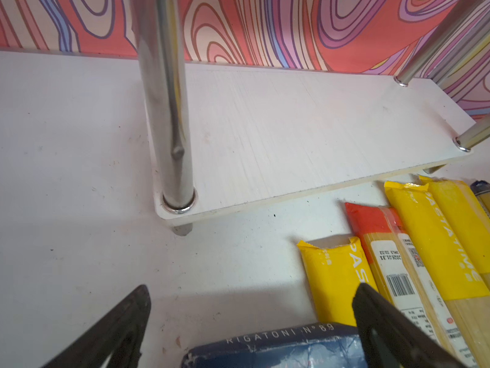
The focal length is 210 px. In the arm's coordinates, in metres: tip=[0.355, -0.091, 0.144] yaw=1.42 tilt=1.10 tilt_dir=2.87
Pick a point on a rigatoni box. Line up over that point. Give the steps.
Rigatoni box: pixel (272, 350)
Where the gripper would land: (216, 320)
Gap right in the picture: about 0.032 m
Gap up in the picture: about -0.019 m
Picture right, in the arm's axes = (cos(yaw), sin(yaw)) = (cos(1.42), sin(1.42)) = (0.150, 0.989)
Picture up, in the arm's axes = (-sin(yaw), cos(yaw)) = (-0.989, 0.150)
Move = gap right * picture right + gap up * picture up = 0.032 * (0.150, 0.989) + (-0.019) * (-0.989, 0.150) = (0.024, 0.029) m
Target = tip + move = (0.355, -0.091) + (0.024, 0.029) = (0.379, -0.062) m
Length of the move = sqrt(0.024^2 + 0.029^2) = 0.038 m
Lined up before the move (within 0.02 m)? 0.038 >= 0.02, so no
